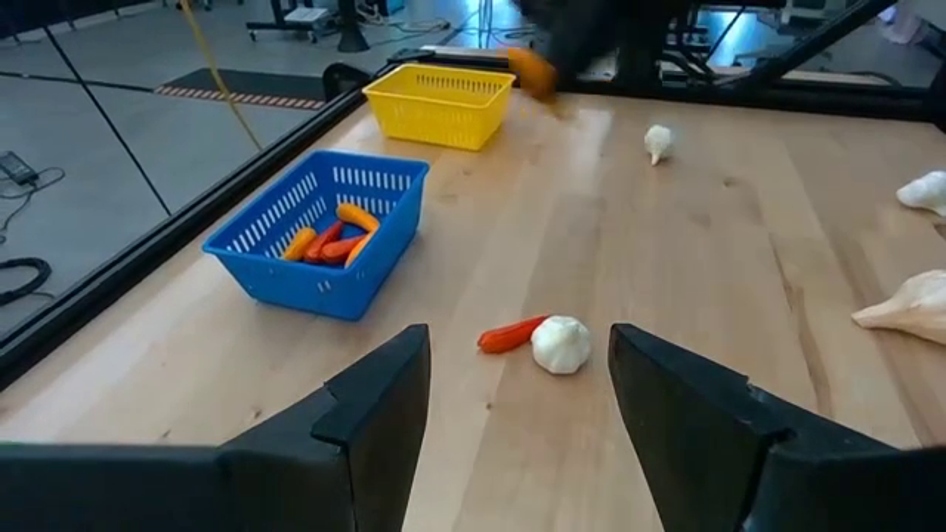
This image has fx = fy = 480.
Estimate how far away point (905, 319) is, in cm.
31.2
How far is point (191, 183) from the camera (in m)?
2.21
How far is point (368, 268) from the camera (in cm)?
33.0
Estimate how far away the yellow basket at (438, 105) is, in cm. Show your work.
Physical size ≈ 15.5 cm
Edge pixels: (369, 99), (504, 113)
Apparent size = √((504 − 369)² + (113 − 99)²) = 136 px
Distance from the camera = focal length × physical size ÷ apparent size = 480 × 15.5 ÷ 136 = 54.7 cm
